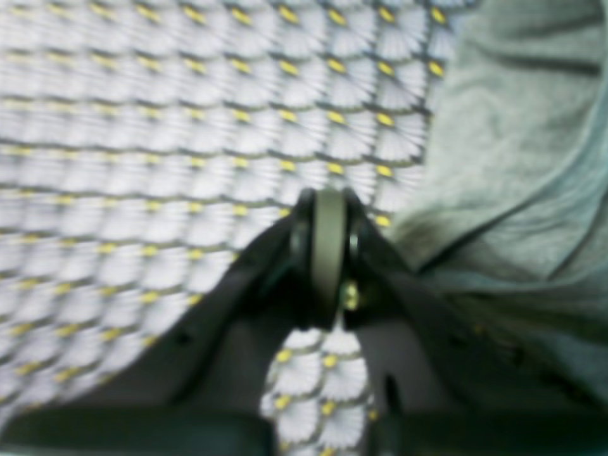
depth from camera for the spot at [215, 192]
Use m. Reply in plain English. About 0.193 m.
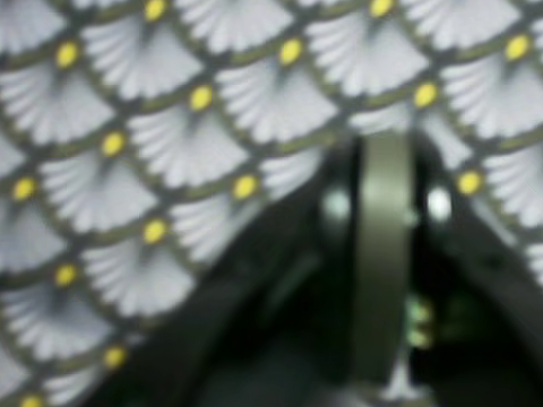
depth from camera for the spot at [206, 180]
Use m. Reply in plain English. About 0.174 m.
